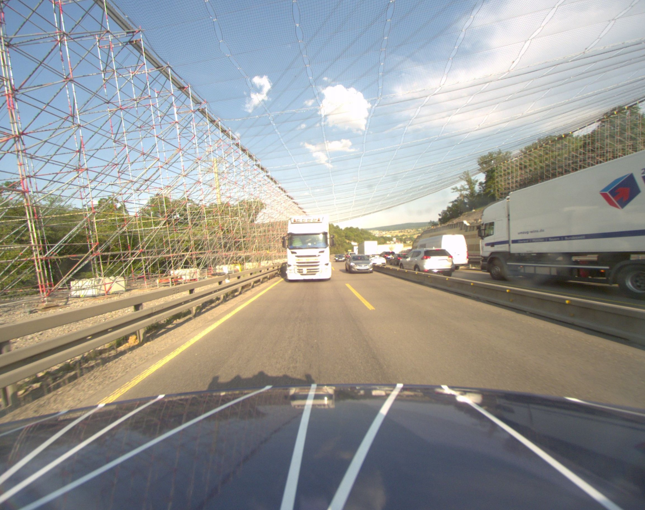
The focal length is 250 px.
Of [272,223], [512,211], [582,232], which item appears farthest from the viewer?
[272,223]

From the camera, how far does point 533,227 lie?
10.2 m

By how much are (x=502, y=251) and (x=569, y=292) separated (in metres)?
3.14

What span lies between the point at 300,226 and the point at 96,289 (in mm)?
10822

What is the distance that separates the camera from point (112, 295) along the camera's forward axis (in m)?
12.9

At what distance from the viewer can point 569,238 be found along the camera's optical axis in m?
8.87

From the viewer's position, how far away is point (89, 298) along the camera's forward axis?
12.5m

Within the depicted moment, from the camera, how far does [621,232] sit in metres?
7.38

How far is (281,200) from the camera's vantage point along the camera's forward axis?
179ft

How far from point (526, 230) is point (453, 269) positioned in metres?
3.40

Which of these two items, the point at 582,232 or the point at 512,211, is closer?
the point at 582,232

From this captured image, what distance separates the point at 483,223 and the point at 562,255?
15.4 feet

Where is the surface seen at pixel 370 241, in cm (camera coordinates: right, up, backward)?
(981, 279, -5341)

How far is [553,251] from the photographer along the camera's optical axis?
941 cm

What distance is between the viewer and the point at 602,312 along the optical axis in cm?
645

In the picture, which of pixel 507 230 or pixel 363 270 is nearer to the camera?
pixel 507 230

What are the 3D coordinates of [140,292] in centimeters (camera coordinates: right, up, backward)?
(-1033, -214, -1398)

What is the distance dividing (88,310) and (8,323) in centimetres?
201

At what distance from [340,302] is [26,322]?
10.3 m

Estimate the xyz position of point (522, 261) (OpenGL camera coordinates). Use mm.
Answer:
(9188, -300, -11997)

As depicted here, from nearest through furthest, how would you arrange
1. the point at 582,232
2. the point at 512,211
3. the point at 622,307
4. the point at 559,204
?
1. the point at 622,307
2. the point at 582,232
3. the point at 559,204
4. the point at 512,211

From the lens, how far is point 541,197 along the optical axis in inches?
389

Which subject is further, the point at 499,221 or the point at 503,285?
the point at 499,221
